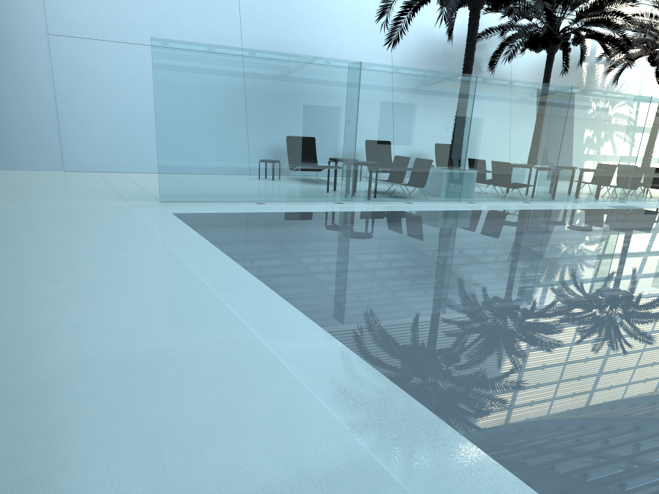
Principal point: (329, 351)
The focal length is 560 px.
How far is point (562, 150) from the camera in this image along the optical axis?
1378 cm

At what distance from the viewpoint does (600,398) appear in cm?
347

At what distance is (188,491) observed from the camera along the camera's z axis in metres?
2.30

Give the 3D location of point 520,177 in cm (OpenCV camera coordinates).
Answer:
(459, -420, 1351)

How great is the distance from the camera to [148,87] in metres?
15.1

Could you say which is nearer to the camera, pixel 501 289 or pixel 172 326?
pixel 172 326

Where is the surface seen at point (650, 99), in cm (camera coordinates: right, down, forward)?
(827, -649, 1444)

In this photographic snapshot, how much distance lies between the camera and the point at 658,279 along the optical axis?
22.0 feet

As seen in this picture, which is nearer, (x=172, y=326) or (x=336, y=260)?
(x=172, y=326)

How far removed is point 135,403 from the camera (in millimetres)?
2981

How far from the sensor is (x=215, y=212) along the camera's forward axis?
31.8ft

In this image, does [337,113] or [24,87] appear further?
[24,87]

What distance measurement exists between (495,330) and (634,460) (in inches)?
75.2

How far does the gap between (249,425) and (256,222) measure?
6667 mm

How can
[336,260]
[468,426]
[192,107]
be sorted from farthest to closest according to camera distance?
1. [192,107]
2. [336,260]
3. [468,426]

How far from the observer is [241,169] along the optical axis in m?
10.6

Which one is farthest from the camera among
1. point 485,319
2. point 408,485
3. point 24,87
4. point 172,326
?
point 24,87

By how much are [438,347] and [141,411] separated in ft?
7.23

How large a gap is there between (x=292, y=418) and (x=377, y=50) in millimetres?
17975

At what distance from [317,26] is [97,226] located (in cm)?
1259

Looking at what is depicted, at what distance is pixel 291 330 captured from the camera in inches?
168

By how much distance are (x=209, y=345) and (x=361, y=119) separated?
889 cm

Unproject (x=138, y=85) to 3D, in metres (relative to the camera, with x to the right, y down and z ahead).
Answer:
(-5.12, -7.12, 15.00)
